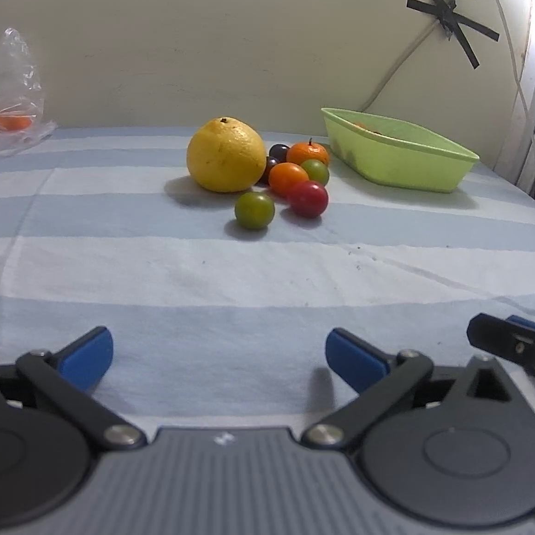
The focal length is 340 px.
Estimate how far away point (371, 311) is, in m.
0.180
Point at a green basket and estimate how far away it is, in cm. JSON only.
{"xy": [400, 162], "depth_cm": 30.3}
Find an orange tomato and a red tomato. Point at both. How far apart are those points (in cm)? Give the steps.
Orange tomato: at (287, 178), depth ~ 26.7 cm
Red tomato: at (308, 198), depth ~ 24.7 cm
Difference across the image ~ 2.3 cm
Depth difference = 26.7 - 24.7 = 2.0 cm
Straight-line distance = sqrt(difference across the image**2 + depth difference**2) = sqrt(2.3**2 + 2.0**2) = 3.0 cm
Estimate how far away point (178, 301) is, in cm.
17.7
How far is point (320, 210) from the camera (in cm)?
24.9
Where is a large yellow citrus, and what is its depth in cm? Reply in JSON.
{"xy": [225, 154], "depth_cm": 24.9}
